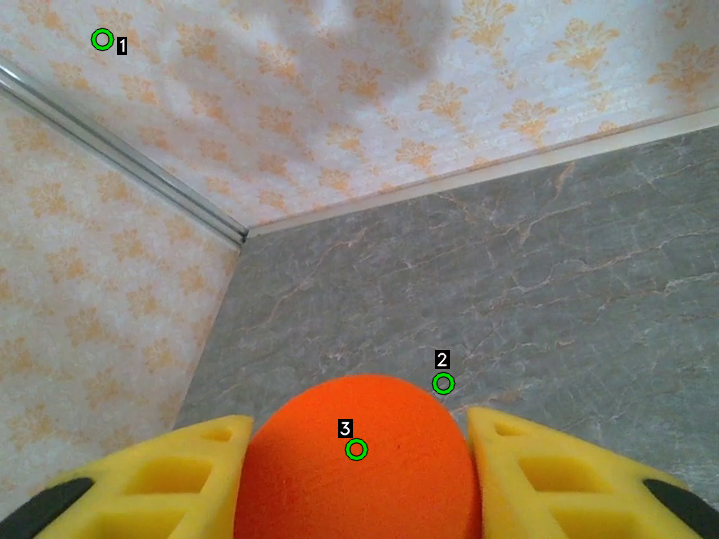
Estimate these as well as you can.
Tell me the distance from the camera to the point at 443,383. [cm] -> Roughly 42.4 cm.
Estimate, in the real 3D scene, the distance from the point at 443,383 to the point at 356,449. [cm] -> Straight line: 36.2 cm.
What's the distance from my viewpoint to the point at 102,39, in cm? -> Looks like 51.9 cm.
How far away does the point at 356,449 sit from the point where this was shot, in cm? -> I'd estimate 8.0 cm.
